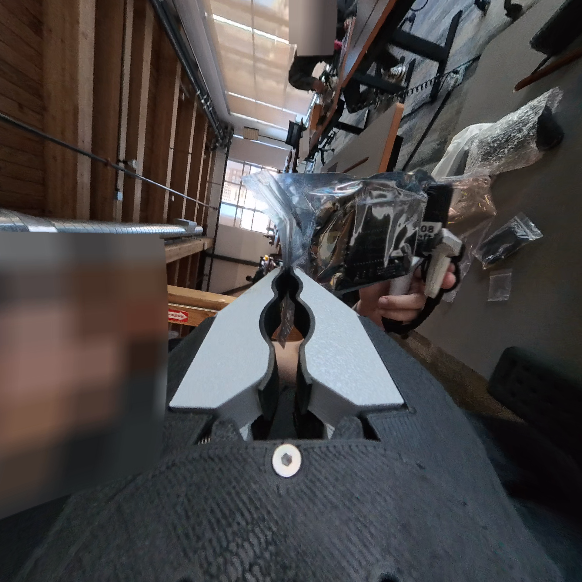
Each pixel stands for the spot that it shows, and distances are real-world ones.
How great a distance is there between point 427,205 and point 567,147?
1.077 ft

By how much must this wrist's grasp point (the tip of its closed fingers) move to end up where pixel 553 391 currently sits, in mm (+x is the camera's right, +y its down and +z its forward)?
(383, 159, 202)

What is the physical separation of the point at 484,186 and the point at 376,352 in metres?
0.618

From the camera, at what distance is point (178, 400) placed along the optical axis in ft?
0.216

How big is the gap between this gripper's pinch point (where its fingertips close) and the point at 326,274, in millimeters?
31

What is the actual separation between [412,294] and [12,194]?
3.443 metres

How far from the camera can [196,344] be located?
8.3 cm

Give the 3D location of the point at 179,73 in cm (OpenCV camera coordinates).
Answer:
(-204.9, -400.1, 449.2)

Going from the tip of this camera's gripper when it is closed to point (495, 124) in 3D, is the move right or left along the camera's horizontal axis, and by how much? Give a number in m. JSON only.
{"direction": "right", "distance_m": 0.412}

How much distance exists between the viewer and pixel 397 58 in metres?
2.542

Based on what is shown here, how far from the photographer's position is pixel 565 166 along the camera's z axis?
0.406 m

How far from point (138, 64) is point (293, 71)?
7.375 feet

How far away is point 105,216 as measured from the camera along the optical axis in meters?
3.298

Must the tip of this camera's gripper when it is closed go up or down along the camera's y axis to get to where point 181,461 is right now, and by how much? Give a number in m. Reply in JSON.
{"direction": "down", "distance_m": 0.048}

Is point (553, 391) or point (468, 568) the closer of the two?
point (468, 568)

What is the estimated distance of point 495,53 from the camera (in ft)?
1.971

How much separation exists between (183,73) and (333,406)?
6853mm

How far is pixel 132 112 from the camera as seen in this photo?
11.520ft

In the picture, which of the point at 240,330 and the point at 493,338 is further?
the point at 493,338

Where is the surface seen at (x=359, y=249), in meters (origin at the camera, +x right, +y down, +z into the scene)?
(0.048, -0.029, 0.173)

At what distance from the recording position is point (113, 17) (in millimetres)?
2816

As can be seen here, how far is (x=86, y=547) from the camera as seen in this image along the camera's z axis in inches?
1.56

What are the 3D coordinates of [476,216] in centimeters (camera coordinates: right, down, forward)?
(42.1, -16.8, 55.4)

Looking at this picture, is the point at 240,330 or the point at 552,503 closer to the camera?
the point at 240,330

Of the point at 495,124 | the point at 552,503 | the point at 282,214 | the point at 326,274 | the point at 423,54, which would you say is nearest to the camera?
the point at 282,214

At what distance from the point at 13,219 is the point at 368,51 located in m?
2.629

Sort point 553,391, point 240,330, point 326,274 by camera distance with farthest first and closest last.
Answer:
point 553,391 → point 326,274 → point 240,330
